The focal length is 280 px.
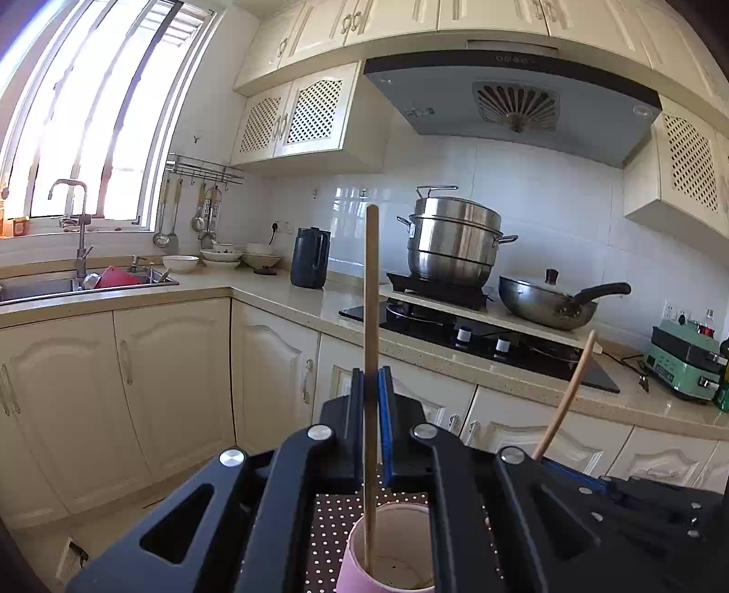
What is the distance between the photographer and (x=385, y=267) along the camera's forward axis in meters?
1.248

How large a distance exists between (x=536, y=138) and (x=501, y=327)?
76.4 centimetres

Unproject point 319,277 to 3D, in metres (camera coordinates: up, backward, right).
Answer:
(0.074, -1.070, -0.173)

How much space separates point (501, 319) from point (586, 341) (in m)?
0.240

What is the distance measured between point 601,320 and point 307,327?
1.054 metres

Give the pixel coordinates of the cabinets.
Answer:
[410, 20]

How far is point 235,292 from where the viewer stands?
871 mm

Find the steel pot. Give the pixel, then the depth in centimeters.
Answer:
(453, 241), 71.9 centimeters

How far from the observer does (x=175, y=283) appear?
78.0 centimetres

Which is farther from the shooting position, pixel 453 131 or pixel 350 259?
pixel 350 259

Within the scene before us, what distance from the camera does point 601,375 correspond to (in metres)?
0.507

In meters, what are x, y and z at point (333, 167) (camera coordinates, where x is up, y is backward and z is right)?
(0.594, -1.207, -0.142)

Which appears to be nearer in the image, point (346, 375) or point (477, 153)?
point (346, 375)

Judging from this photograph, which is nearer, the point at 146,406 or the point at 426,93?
the point at 146,406

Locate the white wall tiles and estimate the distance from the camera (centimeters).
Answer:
[539, 199], 88.3 centimeters

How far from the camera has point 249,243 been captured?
150.9 cm

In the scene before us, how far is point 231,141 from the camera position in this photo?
48.23 inches

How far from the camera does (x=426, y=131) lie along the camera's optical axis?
103.5 centimetres

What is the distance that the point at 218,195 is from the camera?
1.264 meters

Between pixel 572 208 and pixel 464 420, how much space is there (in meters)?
0.877

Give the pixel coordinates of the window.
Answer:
[85,116]
